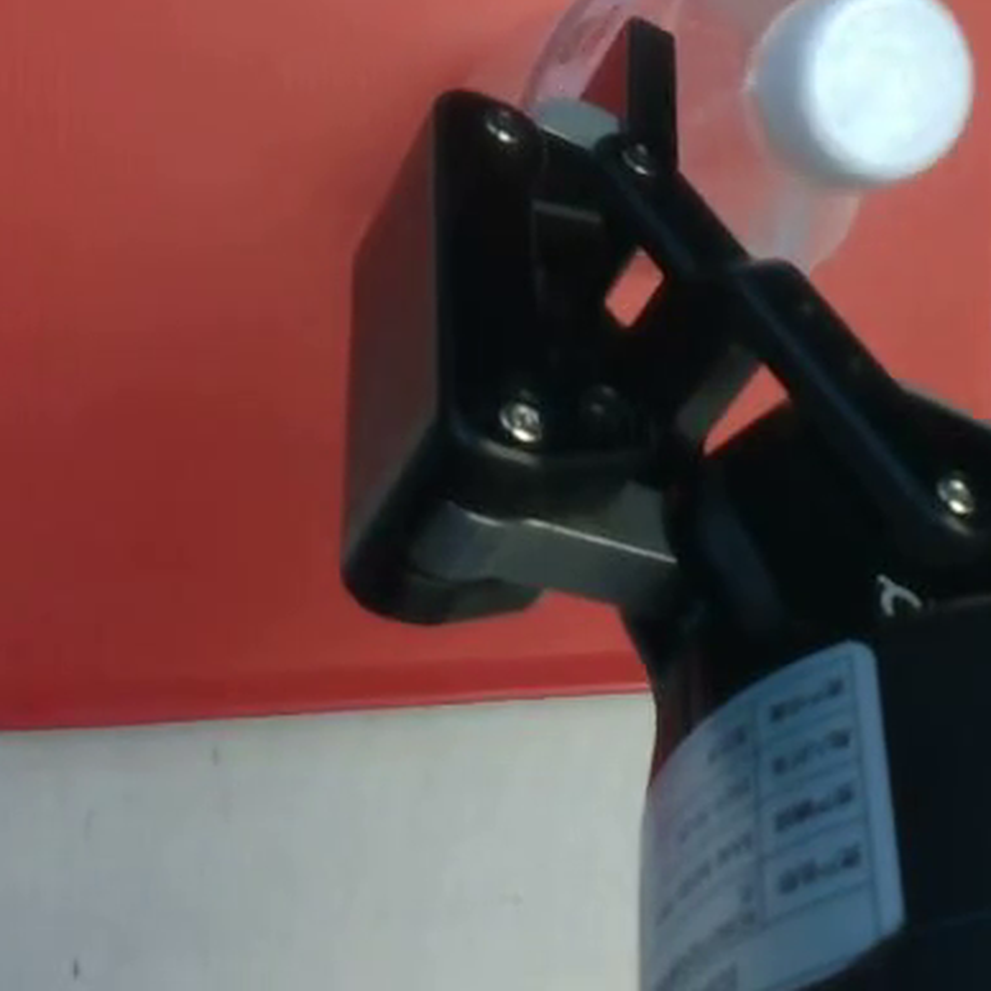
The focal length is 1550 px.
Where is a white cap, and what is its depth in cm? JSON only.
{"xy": [859, 77], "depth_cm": 24.2}
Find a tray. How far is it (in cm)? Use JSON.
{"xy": [180, 1], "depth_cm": 41.8}
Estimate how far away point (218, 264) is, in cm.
42.8
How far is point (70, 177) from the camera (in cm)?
41.3
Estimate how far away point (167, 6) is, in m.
0.417
